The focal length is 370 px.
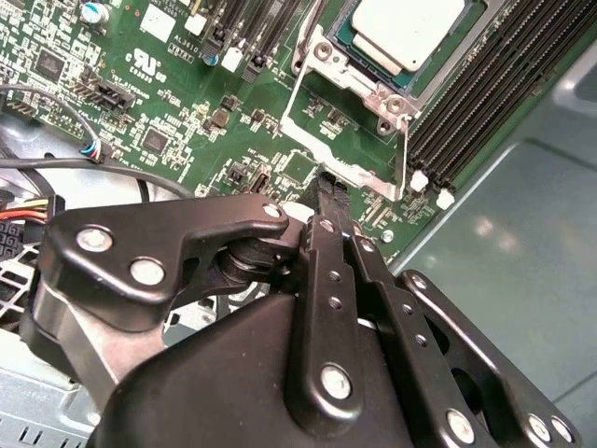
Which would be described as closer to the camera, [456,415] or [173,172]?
[456,415]

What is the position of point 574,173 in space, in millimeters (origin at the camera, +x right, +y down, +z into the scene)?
(124, -22, 163)

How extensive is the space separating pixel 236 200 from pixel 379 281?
0.157 feet

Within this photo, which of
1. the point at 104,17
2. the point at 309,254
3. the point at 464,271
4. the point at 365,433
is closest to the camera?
the point at 365,433

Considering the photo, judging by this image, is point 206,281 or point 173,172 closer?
point 206,281

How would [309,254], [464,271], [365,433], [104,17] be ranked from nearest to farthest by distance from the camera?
[365,433] → [309,254] → [104,17] → [464,271]

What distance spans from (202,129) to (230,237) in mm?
116

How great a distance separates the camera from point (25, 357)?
15.9 centimetres

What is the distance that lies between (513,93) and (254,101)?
13.9cm

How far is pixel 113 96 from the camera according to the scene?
0.18 metres

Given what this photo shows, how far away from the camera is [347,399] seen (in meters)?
0.06

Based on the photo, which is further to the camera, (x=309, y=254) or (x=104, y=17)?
(x=104, y=17)

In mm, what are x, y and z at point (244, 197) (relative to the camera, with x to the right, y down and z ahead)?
(-16, -8, 114)

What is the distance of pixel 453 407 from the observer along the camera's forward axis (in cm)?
6.9

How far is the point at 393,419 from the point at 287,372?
0.02m

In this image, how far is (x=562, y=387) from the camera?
127 millimetres

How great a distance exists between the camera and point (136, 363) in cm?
6.2

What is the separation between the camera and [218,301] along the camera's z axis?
17.0 cm

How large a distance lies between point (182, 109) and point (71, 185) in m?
0.09

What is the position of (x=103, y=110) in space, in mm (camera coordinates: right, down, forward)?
(-100, -58, 189)

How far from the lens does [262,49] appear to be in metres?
0.18

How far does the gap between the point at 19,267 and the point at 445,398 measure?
0.21m

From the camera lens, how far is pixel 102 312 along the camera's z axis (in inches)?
2.58
